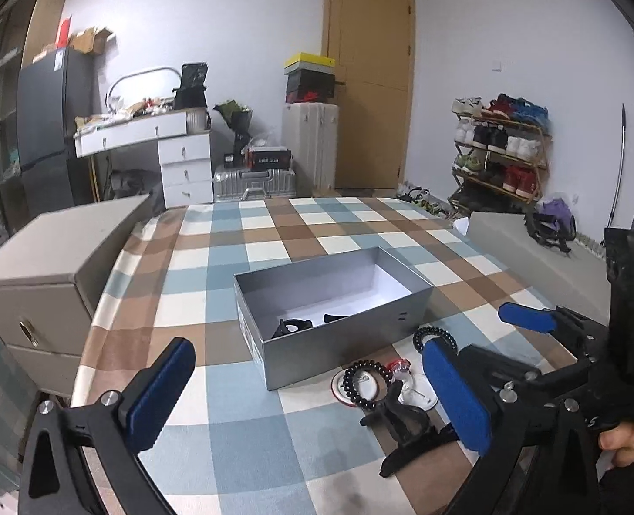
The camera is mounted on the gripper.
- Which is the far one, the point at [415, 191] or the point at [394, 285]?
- the point at [415, 191]
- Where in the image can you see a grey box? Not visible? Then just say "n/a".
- [334, 351]
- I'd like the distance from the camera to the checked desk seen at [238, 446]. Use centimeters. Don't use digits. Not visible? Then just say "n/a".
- sixteen centimetres
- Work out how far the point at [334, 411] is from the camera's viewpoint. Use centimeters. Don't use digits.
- twenty centimetres
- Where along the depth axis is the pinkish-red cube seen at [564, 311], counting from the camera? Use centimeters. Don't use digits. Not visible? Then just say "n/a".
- n/a
